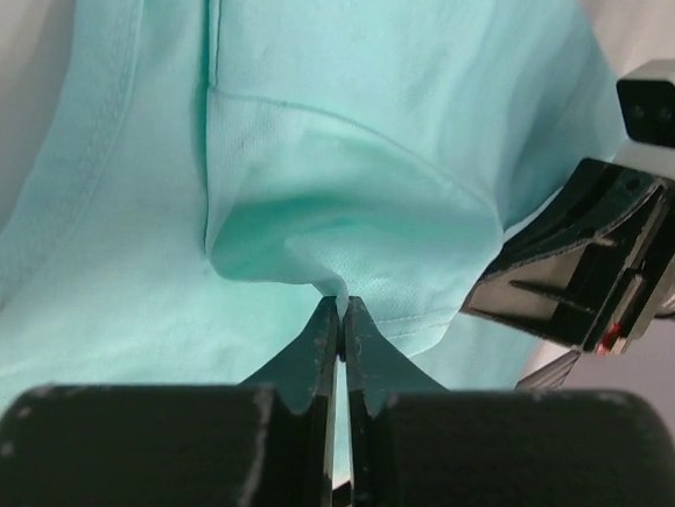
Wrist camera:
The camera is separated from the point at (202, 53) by 4.9 in.
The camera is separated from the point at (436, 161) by 8.5 in.
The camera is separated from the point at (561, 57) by 10.3 in.
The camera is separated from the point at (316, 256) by 6.7 in.
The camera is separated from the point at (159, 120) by 4.9 in.
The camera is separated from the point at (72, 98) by 4.2 in.
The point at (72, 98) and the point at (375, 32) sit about 4.0 in from each other.
